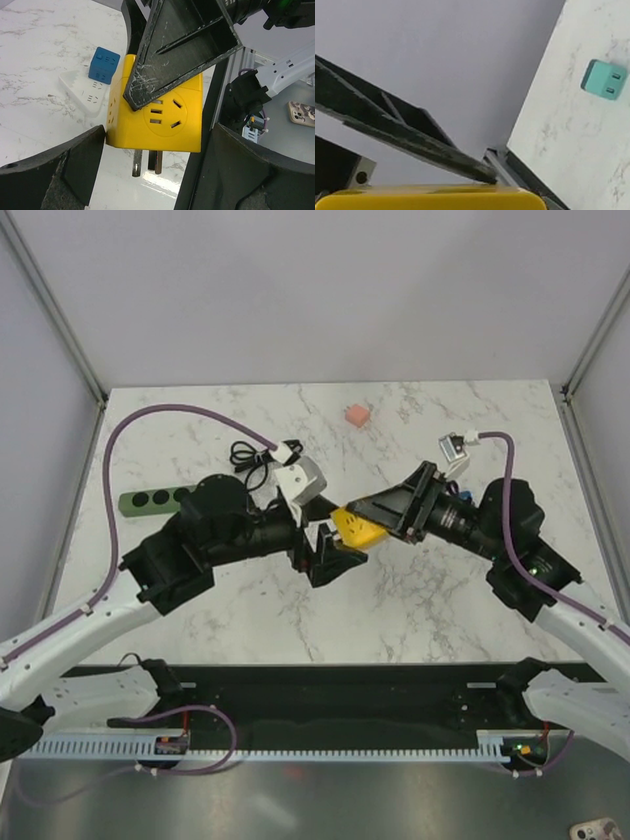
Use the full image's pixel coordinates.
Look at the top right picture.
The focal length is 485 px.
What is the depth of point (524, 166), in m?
0.751
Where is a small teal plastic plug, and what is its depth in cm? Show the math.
Location: (605, 79)
Endpoints: (586, 73), (623, 85)
Apparent span = sqrt((623 - 586)**2 + (85 - 73)**2) = 39 px
True span ~ 4.6 cm
Distance from the camera = focal length * true span / apparent span = 485 * 4.6 / 39 = 57.2 cm
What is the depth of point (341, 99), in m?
0.185
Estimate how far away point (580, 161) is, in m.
0.622
